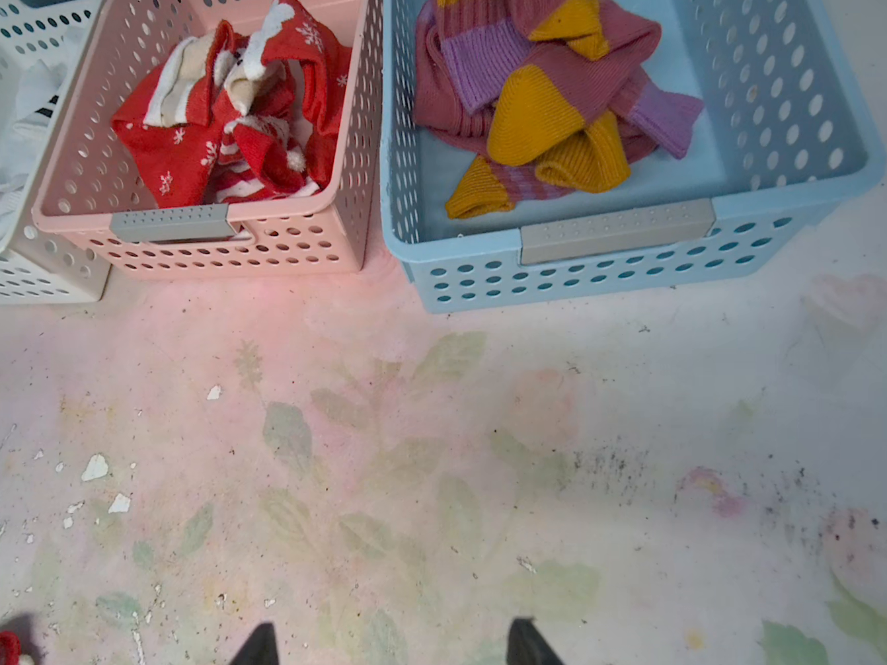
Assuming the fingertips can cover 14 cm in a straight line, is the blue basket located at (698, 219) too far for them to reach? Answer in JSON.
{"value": true}
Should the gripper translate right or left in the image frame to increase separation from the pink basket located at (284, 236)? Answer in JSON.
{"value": "right"}
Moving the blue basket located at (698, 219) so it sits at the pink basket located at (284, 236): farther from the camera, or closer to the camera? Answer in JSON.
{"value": "farther"}
